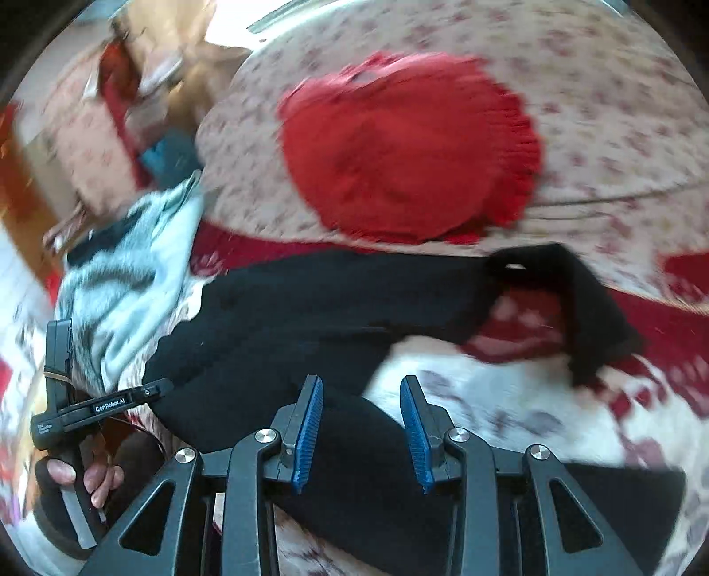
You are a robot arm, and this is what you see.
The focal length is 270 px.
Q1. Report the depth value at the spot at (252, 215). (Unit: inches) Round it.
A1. about 24 inches

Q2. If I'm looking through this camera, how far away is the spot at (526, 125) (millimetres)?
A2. about 246 millimetres

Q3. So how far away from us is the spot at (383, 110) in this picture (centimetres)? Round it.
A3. about 29 centimetres

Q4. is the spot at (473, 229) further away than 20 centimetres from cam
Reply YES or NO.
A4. YES

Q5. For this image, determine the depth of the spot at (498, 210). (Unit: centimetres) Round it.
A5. about 34 centimetres

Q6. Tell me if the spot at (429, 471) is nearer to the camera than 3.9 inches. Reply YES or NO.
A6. YES

